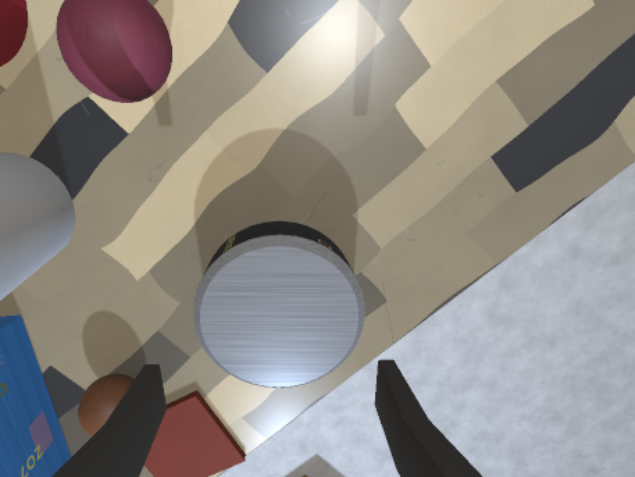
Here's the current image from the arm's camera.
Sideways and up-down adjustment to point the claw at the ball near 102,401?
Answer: I'd say 93 millimeters left and 48 millimeters down.
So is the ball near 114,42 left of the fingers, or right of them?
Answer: That's left.
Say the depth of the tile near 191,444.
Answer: About 234 millimeters from the camera.
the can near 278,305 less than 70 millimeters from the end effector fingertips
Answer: yes
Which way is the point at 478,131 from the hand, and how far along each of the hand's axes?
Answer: Shift 103 millimeters right, 91 millimeters up and 77 millimeters forward.
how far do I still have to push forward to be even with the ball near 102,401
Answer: That'd be 44 millimeters.
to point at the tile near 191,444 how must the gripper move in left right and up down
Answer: It needs 55 millimeters left and 105 millimeters down.
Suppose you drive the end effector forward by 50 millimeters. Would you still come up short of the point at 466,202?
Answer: yes
